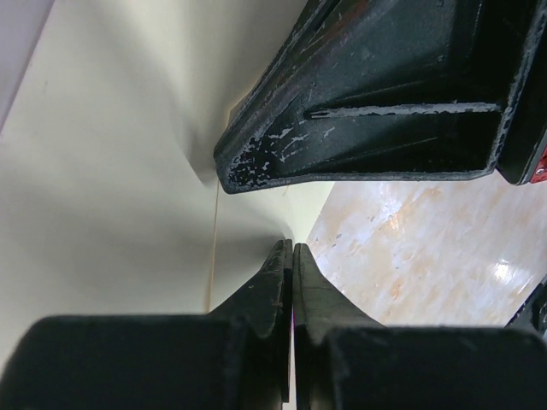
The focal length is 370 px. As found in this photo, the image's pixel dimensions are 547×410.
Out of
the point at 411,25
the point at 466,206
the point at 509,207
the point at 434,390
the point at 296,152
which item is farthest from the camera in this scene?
the point at 509,207

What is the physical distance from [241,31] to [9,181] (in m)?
0.07

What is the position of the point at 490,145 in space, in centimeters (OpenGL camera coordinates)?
(5.9, 1.6, -9.7)

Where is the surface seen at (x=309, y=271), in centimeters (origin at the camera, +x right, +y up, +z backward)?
(1.1, -1.9, -10.8)

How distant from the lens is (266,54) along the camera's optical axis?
0.12 metres

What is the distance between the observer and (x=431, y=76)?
9.6 cm

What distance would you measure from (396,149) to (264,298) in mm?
61

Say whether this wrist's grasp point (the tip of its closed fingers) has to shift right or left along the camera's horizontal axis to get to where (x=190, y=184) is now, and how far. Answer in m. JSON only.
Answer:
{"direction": "left", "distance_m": 0.034}

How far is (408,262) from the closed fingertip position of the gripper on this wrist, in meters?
0.10

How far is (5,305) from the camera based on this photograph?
0.10m

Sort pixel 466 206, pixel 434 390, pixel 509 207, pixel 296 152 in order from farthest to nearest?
pixel 509 207 > pixel 466 206 > pixel 296 152 > pixel 434 390

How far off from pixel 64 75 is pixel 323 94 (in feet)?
0.21

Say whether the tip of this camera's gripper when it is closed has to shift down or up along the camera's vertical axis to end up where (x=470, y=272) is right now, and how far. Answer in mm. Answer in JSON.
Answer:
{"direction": "down", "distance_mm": 31}

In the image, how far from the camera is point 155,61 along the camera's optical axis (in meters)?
0.10

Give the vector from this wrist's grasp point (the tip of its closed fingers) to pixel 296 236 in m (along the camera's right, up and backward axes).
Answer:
(0.003, 0.006, -0.006)

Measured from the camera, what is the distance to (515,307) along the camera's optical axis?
1.206ft

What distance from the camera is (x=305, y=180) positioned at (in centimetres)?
11.5

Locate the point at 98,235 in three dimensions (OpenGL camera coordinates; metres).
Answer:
(-0.051, -0.009, -0.111)

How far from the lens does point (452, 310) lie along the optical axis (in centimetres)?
27.7

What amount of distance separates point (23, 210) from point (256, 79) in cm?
7.6

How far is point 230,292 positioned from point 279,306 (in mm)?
66

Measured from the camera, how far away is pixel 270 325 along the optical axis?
2.74 inches

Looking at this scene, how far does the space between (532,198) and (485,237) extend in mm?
69

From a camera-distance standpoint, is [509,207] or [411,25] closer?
[411,25]

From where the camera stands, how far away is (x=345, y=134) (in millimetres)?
106

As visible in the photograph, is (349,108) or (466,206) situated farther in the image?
(466,206)
